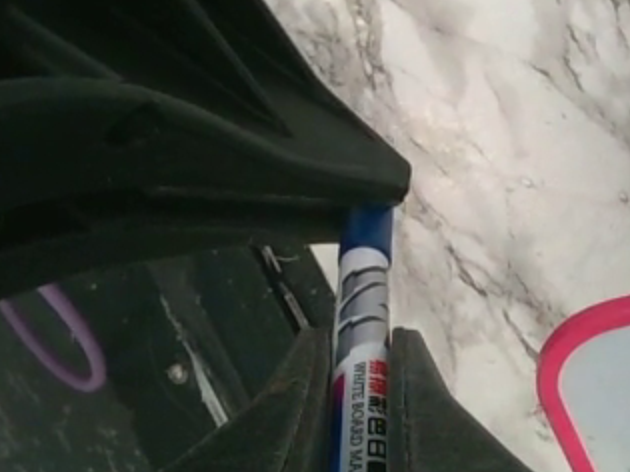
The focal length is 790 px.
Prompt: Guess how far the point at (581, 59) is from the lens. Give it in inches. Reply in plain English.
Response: Close to 13.4 inches.

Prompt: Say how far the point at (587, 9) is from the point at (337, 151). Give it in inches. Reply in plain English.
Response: They're about 8.8 inches apart.

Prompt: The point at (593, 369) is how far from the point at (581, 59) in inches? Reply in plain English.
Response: Approximately 7.4 inches.

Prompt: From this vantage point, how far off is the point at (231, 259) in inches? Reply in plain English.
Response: That's 17.0 inches.

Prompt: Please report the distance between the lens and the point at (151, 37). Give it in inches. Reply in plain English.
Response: Depth: 5.7 inches.

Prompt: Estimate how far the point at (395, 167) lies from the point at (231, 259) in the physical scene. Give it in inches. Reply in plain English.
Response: Straight line: 10.4 inches.

